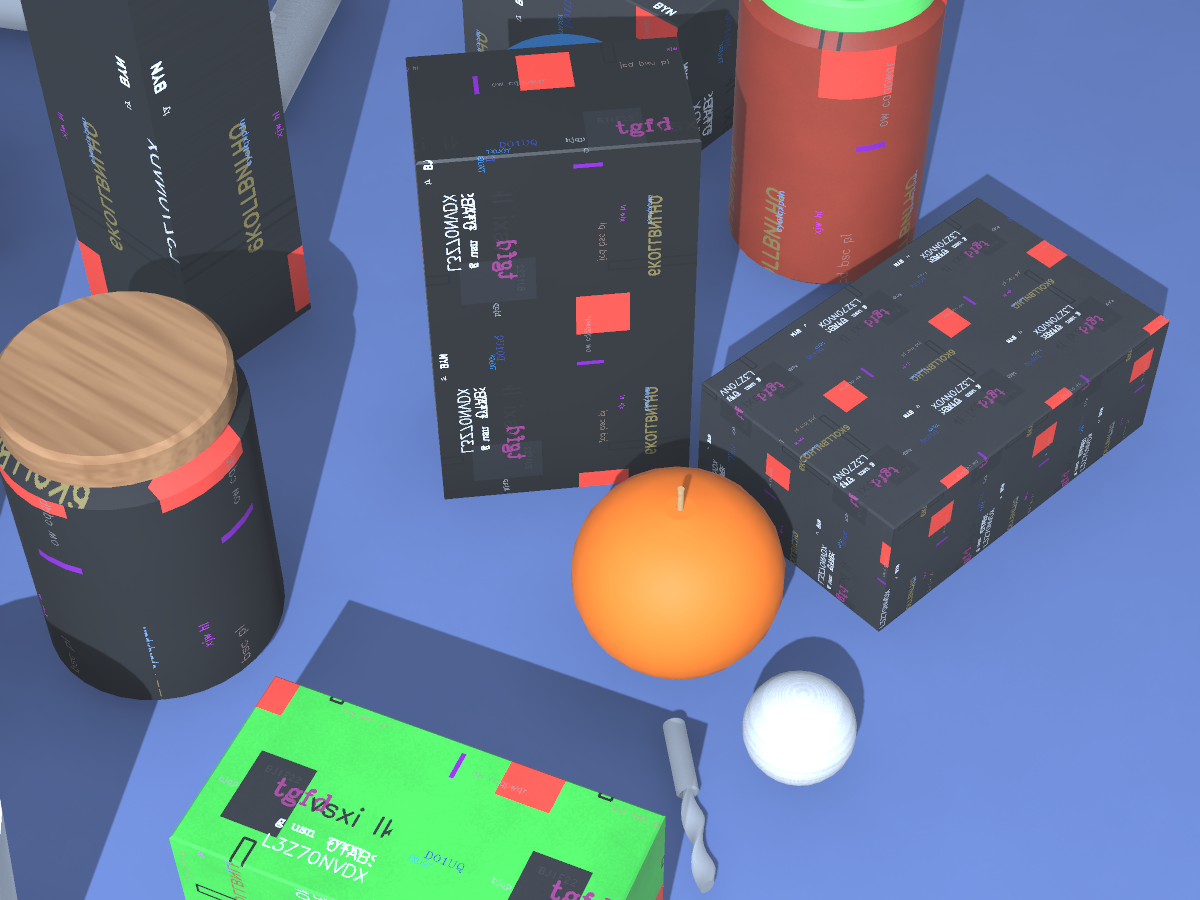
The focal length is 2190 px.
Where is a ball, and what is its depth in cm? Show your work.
Pixel: (799, 728)
Opposite edges: (748, 753), (849, 702)
Apparent span = sqrt((849 - 748)^2 + (753 - 702)^2) = 113 px
Actual span ≈ 3.9 cm
Depth = focal length * actual span / apparent span = 2190 * 3.9 / 113 = 75.6 cm
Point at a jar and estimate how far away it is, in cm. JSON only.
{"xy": [140, 494], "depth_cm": 71.4}
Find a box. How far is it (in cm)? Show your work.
Pixel: (930, 406)
Opposite edges: (848, 285), (1027, 513)
Apparent span = sqrt((1027 - 848)^2 + (513 - 285)^2) = 290 px
Actual span ≈ 11.2 cm
Depth = focal length * actual span / apparent span = 2190 * 11.2 / 290 = 84.6 cm
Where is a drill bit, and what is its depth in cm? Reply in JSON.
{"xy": [689, 803], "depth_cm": 76.0}
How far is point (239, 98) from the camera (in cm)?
83.3
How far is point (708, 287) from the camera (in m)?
0.944
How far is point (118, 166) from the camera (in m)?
0.844
